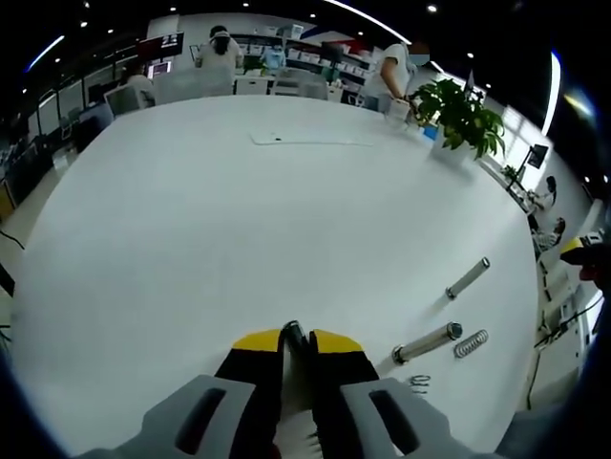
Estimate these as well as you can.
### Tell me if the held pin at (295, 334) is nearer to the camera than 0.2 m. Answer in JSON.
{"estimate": true}

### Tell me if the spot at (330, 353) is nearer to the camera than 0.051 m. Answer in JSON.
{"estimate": false}

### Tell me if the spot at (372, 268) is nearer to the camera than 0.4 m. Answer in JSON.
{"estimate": true}

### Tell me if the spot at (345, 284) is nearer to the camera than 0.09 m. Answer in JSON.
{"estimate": false}

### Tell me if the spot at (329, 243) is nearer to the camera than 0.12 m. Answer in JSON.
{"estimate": false}

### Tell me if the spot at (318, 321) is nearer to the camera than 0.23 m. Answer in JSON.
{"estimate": true}

